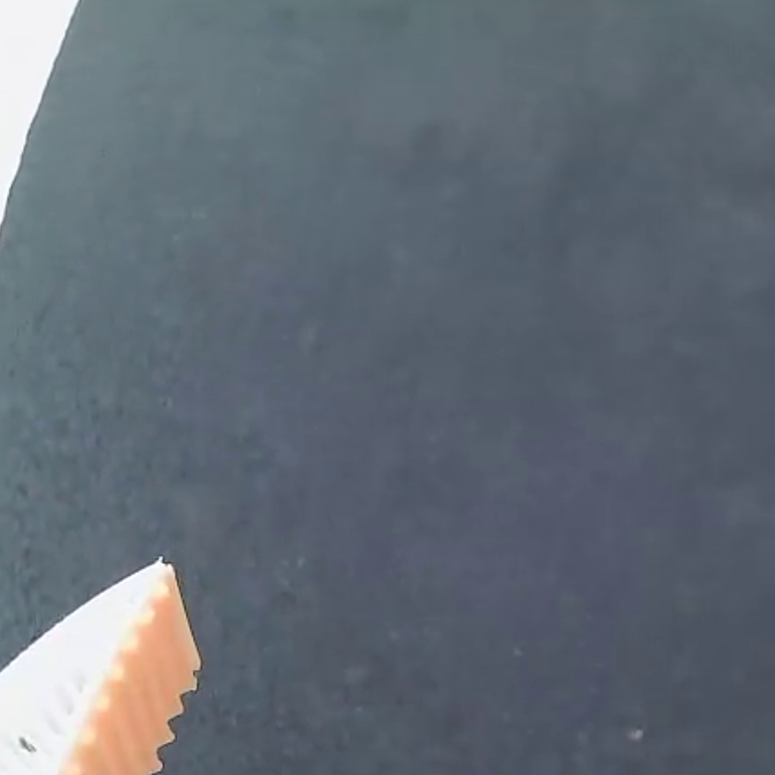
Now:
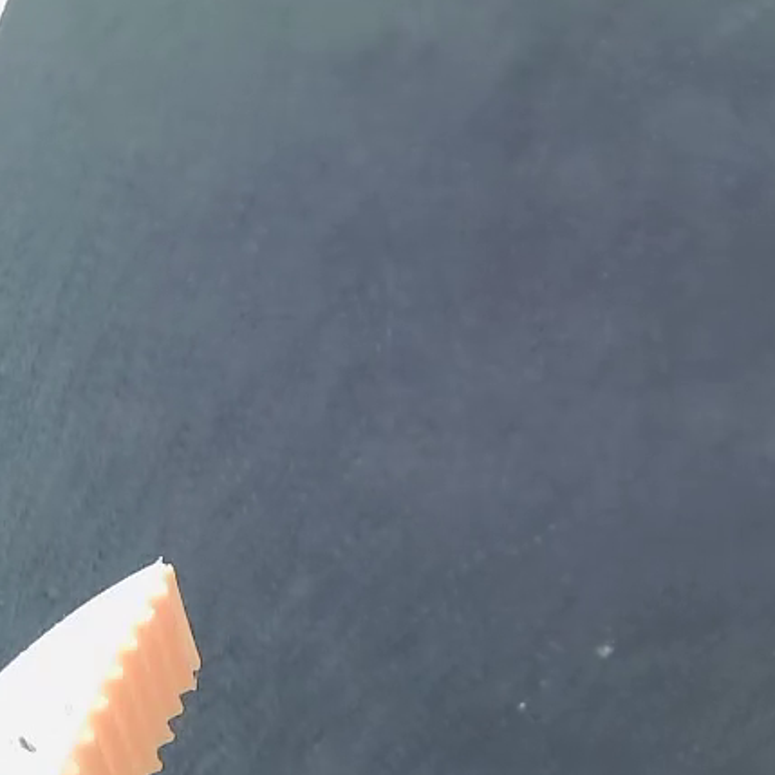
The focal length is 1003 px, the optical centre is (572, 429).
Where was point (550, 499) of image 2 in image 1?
[584, 595]
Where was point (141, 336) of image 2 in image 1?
[197, 428]
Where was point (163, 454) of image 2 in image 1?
[220, 543]
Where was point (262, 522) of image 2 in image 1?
[316, 612]
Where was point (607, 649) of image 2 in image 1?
[639, 733]
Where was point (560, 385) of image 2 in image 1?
[595, 487]
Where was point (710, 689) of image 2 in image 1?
[728, 771]
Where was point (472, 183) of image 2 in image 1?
[513, 285]
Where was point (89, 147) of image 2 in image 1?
[139, 231]
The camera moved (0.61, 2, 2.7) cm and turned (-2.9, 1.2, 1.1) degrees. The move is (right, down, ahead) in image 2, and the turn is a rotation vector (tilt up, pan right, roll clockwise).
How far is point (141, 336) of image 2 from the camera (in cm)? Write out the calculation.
In image 1: (197, 428)
Lens distortion: too large to triangulate
Depth ~ 37.1 cm
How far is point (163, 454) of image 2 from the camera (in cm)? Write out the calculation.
In image 1: (220, 543)
Lens distortion: too large to triangulate
Depth ~ 34.7 cm
